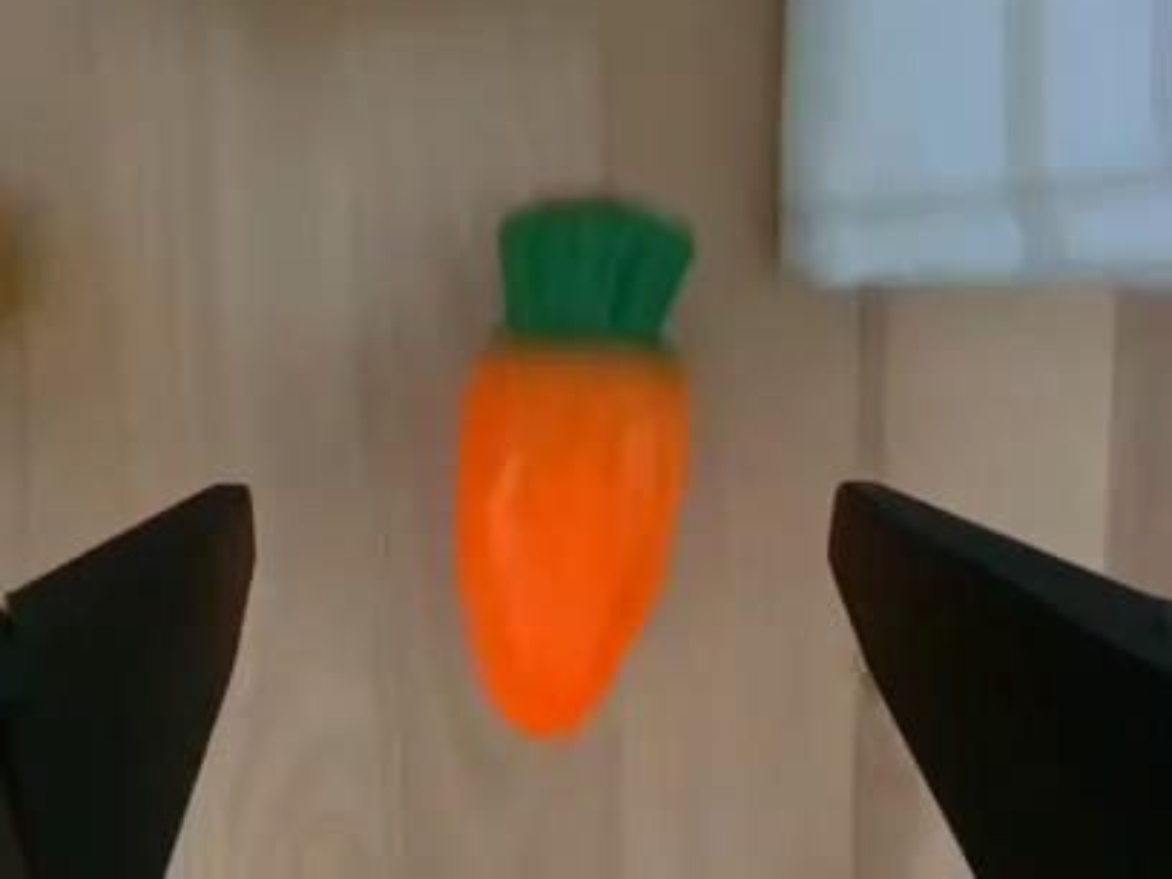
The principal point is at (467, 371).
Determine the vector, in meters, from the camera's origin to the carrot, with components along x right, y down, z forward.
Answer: 0.017, 0.005, 0.142
